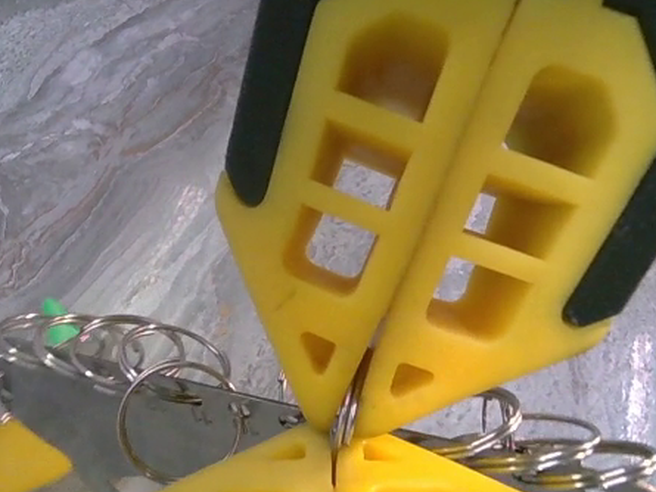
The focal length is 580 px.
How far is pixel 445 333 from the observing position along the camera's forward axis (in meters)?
0.07

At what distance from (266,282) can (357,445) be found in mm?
28

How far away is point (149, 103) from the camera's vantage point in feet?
0.82

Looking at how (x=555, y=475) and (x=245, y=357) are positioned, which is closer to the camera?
(x=555, y=475)

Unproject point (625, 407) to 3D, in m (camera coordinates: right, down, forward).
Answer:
(0.090, 0.049, 0.175)

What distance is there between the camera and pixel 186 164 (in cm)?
23.3

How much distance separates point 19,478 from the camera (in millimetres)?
155

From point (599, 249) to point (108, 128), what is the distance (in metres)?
0.22

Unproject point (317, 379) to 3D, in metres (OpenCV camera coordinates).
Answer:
(-0.001, 0.018, 0.079)

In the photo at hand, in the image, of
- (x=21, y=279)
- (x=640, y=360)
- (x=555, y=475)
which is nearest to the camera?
(x=555, y=475)

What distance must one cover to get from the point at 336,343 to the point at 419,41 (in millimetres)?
39

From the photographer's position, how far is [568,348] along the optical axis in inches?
2.79

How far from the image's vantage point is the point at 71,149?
0.24 metres

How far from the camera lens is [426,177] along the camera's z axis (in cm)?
6.6

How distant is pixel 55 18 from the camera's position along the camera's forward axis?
285 millimetres

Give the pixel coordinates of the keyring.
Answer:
(159, 395)

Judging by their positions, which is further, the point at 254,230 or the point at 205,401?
the point at 205,401

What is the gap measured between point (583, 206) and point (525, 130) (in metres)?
0.01
